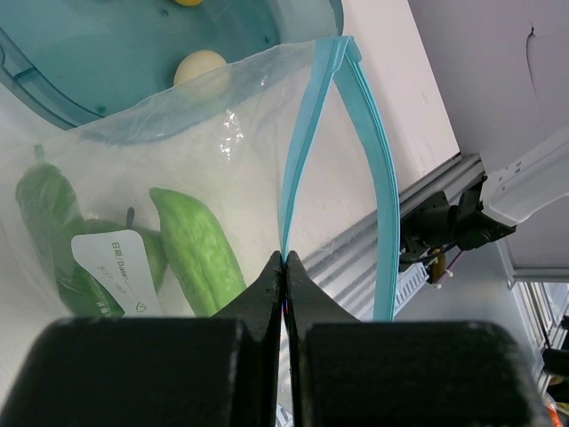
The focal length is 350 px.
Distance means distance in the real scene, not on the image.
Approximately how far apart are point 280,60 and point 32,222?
318mm

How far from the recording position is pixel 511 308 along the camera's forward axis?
0.775 metres

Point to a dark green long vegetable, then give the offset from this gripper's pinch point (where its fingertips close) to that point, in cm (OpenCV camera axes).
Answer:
(44, 204), offset (-18.4, -2.7, 11.4)

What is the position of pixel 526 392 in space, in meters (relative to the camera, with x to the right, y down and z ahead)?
(0.021, 0.016, 0.031)

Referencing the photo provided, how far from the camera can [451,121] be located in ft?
2.543

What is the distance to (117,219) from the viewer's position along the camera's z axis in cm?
29.9

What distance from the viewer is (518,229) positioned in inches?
30.01

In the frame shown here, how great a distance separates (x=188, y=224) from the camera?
0.253 m

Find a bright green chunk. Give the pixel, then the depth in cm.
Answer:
[197, 250], 25.4 cm

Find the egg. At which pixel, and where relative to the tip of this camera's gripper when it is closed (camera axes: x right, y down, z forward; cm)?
[202, 66], offset (-8.1, -16.4, 18.8)

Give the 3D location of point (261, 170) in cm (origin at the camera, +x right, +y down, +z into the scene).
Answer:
(-3.0, -5.4, 40.5)

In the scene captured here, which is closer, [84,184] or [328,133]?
[84,184]

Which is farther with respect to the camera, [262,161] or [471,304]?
[471,304]

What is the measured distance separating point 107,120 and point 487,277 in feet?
2.440

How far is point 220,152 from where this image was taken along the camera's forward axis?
36.9 cm

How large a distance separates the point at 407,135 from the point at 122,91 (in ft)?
1.536

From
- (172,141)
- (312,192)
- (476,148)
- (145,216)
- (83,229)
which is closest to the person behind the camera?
(83,229)

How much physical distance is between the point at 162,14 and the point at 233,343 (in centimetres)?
41.3

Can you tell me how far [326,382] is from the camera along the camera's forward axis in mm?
32

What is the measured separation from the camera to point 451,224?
1.721 feet
